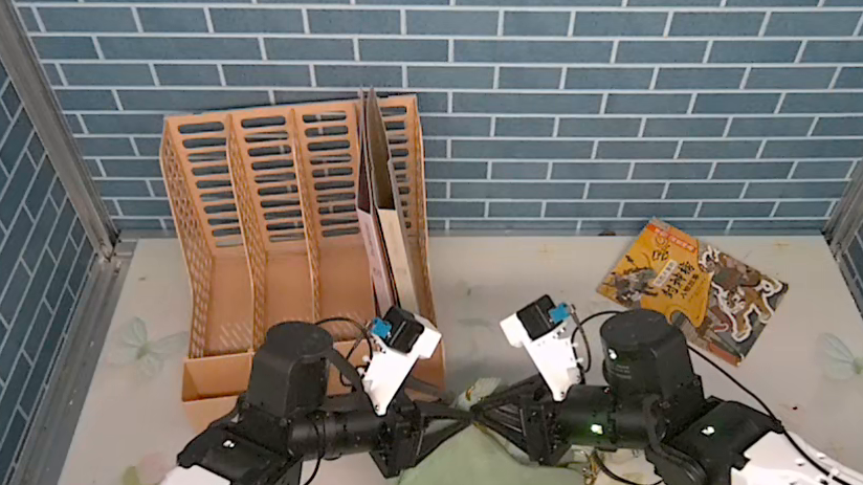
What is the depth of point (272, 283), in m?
1.170
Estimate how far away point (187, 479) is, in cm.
57.5
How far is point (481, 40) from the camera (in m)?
1.009
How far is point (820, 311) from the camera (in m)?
1.164
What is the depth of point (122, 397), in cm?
105.0
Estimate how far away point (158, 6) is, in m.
0.959
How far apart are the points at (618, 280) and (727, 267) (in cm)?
16.5
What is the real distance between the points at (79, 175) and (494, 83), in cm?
62.8
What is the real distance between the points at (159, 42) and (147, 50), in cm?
2.2
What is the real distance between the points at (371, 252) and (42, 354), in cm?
55.0
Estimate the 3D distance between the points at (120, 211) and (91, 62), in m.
0.276
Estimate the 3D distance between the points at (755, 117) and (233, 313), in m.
0.806
